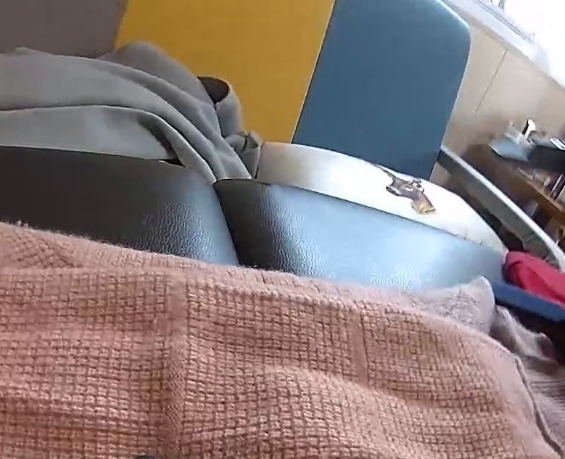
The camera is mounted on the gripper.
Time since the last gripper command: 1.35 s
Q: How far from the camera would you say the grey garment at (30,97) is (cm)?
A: 52.4 cm.
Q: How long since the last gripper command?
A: 1.35 s
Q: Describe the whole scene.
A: A salmon-pink knitted fabric fills the foreground, in front of black leather-like cushions with a grey cloth draped behind them. Yellow and blue panels stand further back, beside a white rounded cushion with a dark printed design. On the right are a red item and a cluttered wooden surface near a bright window.
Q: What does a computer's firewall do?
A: It filters network traffic to block unwanted connections.
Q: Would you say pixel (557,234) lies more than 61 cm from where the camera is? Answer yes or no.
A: Yes.
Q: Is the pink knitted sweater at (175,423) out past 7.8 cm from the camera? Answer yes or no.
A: Yes.
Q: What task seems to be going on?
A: It looks like clothes or fabrics are being handled, perhaps to fold or tidy them.
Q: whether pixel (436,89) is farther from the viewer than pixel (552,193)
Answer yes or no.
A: No.
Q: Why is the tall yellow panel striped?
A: It isn't striped; it's plain yellow.
